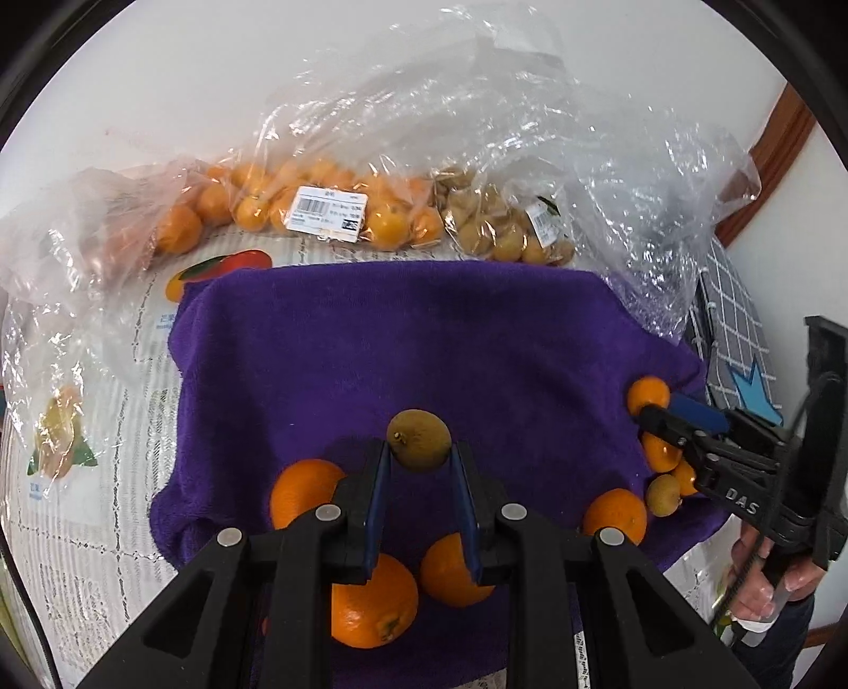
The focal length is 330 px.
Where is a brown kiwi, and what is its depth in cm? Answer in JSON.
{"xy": [416, 434], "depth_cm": 11.5}
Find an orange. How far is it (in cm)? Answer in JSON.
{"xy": [445, 577], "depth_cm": 11.0}
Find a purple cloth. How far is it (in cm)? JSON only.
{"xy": [296, 364], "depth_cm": 16.8}
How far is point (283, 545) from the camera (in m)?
0.063
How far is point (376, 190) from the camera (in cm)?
21.4
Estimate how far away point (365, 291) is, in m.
0.179
